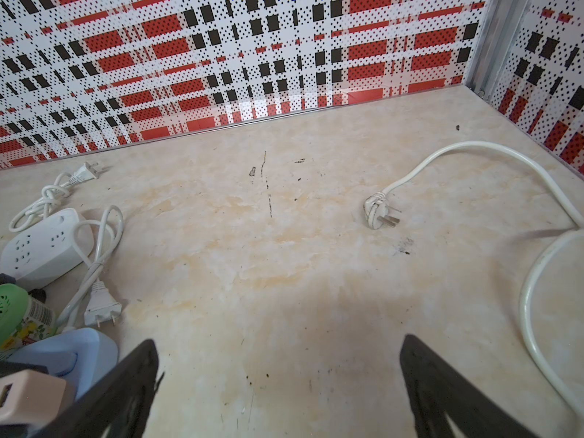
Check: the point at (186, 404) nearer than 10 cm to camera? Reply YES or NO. NO.
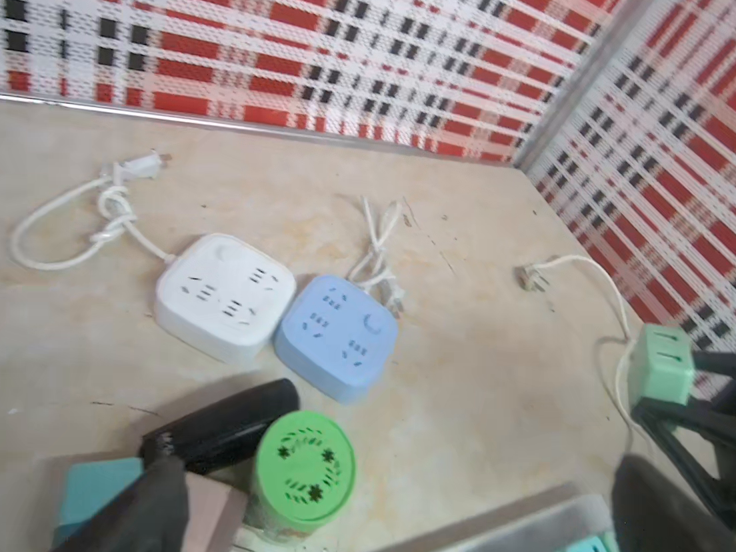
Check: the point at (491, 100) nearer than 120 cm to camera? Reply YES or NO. YES.
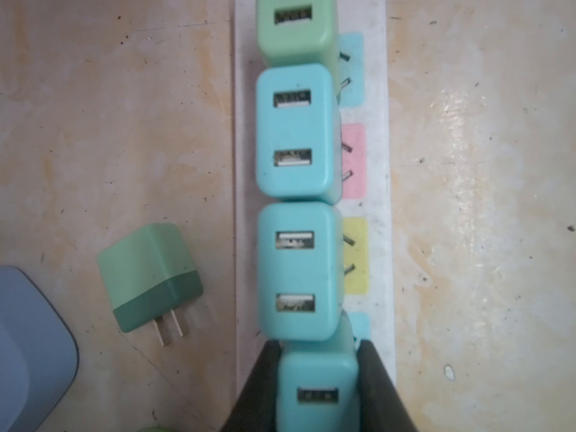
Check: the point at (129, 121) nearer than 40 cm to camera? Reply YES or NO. YES.
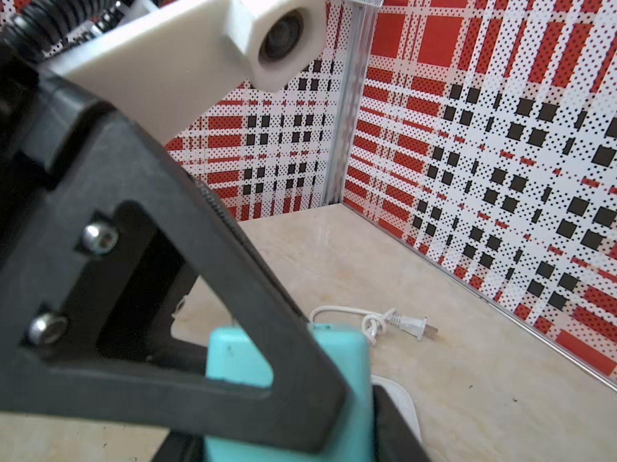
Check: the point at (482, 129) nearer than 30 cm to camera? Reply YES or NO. NO.
